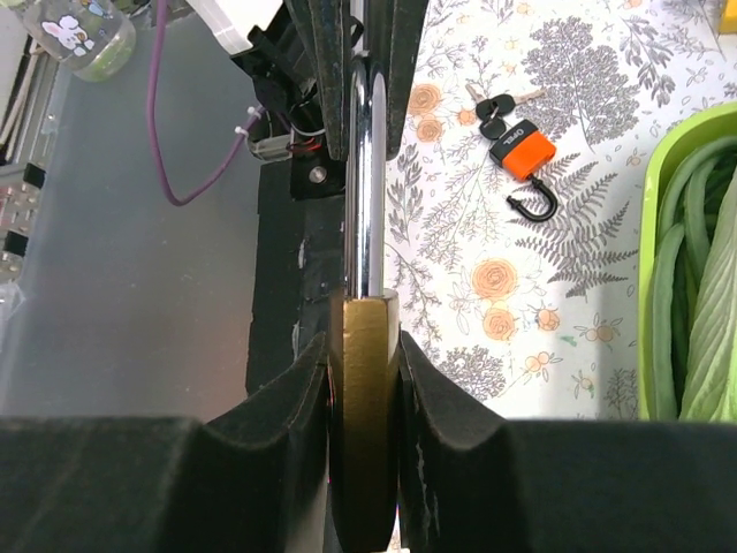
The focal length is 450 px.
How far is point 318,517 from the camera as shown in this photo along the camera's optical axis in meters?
0.106

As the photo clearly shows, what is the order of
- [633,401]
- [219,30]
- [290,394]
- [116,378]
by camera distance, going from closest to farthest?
[290,394], [633,401], [219,30], [116,378]

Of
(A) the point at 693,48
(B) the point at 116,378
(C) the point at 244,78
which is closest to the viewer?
(A) the point at 693,48

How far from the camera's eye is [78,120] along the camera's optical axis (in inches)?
26.76

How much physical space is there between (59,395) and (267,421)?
1.918 ft

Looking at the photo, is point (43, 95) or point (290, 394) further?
point (43, 95)

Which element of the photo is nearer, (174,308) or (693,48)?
(693,48)

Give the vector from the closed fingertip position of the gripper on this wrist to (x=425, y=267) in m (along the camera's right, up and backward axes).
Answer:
(0.054, 0.032, -0.275)

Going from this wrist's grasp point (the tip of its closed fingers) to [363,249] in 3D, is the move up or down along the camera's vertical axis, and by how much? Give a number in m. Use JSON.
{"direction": "up", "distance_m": 0.026}

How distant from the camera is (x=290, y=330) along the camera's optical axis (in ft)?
1.477

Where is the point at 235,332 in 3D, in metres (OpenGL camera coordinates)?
(-0.139, -0.053, -0.473)

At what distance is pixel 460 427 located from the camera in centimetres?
7.3

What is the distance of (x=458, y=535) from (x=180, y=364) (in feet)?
1.584

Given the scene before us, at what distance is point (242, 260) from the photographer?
0.497 m

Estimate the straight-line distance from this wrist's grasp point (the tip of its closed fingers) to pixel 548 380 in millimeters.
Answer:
264

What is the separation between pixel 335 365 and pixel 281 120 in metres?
0.485

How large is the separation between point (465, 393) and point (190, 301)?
1.535 ft

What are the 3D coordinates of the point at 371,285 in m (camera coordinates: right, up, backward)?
(0.001, -0.001, -0.097)

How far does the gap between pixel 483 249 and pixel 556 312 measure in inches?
3.32

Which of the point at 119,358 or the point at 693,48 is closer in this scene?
the point at 693,48

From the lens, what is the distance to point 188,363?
48.2 cm

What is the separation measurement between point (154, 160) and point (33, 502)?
0.640m

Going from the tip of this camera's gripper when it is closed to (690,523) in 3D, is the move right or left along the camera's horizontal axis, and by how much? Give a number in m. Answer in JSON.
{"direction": "right", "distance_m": 0.023}

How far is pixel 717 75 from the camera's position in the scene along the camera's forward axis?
389mm

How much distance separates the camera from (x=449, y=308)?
405 mm

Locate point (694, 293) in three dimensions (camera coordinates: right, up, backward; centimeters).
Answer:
(19.9, -0.7, -27.3)

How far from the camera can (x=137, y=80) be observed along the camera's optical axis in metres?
0.659
